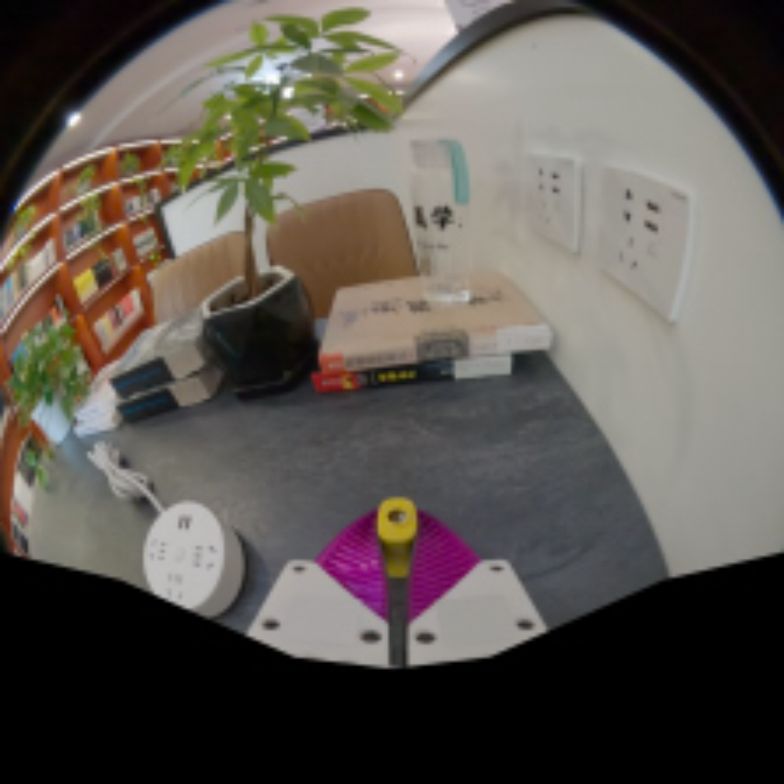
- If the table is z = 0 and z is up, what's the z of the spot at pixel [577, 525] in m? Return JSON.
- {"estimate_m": 0.000}
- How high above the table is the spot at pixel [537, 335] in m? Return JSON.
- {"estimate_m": 0.042}
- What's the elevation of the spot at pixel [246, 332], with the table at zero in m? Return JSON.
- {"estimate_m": 0.090}
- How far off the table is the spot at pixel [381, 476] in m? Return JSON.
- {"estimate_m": 0.000}
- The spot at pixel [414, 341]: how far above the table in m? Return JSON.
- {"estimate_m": 0.049}
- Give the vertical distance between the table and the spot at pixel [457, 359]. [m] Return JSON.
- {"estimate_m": 0.025}
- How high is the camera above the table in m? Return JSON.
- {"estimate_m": 0.211}
